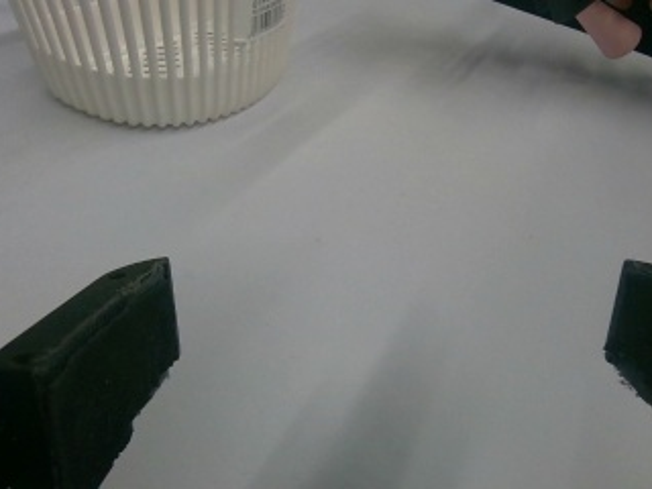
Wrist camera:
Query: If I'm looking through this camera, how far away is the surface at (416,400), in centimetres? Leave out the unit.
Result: 16.3
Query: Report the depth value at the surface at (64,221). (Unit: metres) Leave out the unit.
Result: 0.195
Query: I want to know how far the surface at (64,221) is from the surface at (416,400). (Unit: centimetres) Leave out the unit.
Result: 16.4
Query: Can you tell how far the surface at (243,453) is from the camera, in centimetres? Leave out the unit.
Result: 14.3
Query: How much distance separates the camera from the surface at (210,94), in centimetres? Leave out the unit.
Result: 23.8
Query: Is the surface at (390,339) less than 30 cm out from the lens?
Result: Yes.
